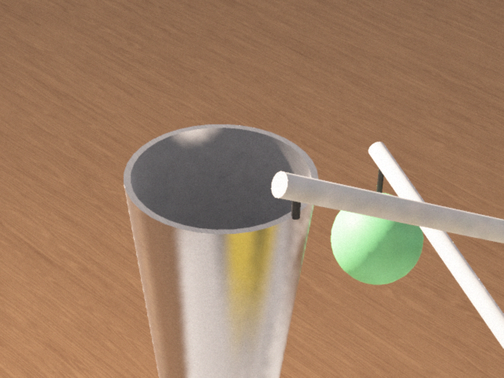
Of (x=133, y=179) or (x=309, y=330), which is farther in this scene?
(x=309, y=330)

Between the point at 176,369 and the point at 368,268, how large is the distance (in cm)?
21.5

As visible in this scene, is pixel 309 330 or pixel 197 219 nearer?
pixel 197 219

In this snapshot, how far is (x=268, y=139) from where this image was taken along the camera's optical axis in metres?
0.572

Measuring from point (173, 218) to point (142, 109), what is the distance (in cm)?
227.2

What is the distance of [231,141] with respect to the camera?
0.578 meters

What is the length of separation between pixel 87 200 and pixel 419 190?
0.680 m

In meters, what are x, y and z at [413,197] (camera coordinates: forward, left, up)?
(0.717, -0.091, -0.005)

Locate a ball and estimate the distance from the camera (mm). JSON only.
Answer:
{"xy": [375, 247], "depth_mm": 752}

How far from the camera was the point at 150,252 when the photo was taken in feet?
1.751

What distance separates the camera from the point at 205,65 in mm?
3010

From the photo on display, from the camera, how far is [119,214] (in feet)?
8.237

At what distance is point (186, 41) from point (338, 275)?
963 mm

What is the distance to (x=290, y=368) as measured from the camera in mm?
2156

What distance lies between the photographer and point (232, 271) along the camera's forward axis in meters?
0.524

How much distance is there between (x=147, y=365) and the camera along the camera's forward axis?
2155mm

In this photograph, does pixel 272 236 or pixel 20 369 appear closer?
pixel 272 236

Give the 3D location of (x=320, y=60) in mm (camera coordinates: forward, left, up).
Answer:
(3045, -166, 310)
